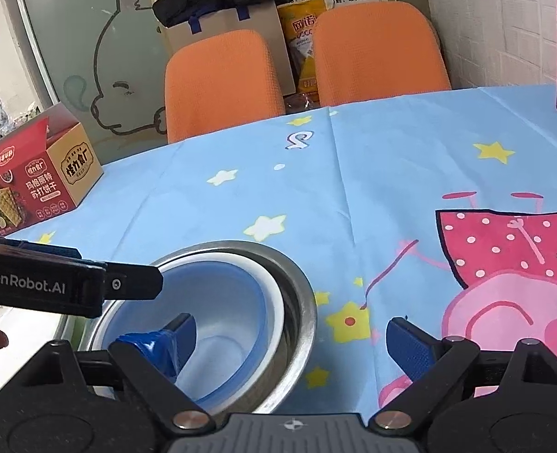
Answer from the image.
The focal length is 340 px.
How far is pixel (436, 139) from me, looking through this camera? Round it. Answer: About 36 centimetres.
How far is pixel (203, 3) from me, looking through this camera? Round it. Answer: About 102 centimetres.
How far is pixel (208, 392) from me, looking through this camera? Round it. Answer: About 18 centimetres.
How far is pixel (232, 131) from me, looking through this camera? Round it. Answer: About 54 centimetres.
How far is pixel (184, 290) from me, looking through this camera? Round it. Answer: About 21 centimetres.
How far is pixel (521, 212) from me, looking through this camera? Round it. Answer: About 23 centimetres.
